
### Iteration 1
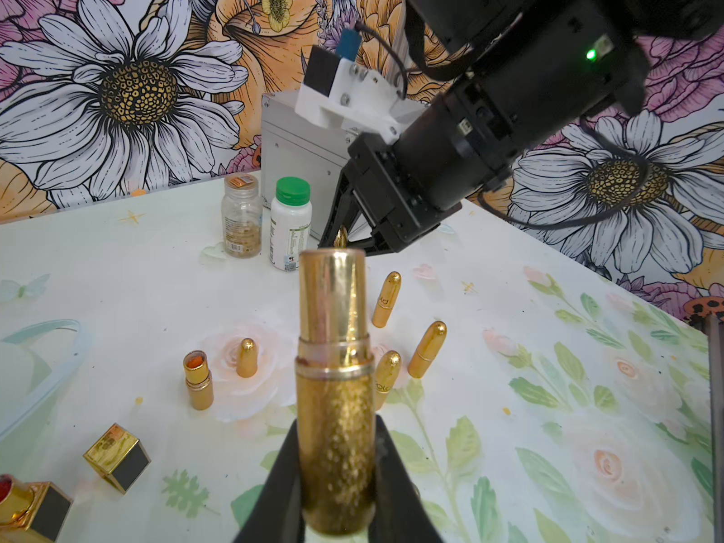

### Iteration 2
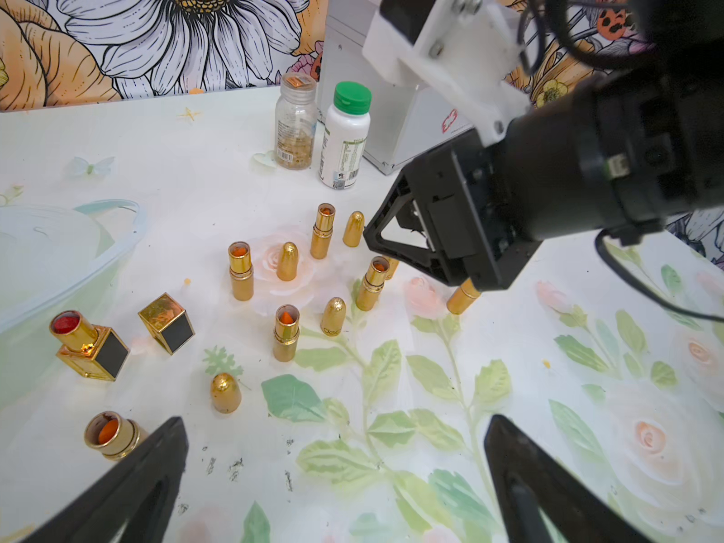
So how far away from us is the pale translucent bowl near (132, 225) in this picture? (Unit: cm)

From where the picture was taken, the pale translucent bowl near (132, 225) is about 29.2 cm away.

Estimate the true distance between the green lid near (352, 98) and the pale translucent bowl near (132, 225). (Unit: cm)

The green lid near (352, 98) and the pale translucent bowl near (132, 225) sit about 25.6 cm from each other.

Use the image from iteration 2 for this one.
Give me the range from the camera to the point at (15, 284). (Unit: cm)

The estimated depth of the point at (15, 284) from the camera is 23.3 cm.

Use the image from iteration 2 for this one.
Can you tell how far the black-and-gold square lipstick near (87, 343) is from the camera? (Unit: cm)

The black-and-gold square lipstick near (87, 343) appears at a camera distance of 18.5 cm.

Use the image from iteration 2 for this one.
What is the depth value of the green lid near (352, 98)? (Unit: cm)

The green lid near (352, 98) has a depth from the camera of 31.3 cm.

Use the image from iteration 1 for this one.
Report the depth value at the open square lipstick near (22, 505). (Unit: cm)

Relative to the camera, the open square lipstick near (22, 505) sits at a depth of 16.1 cm.

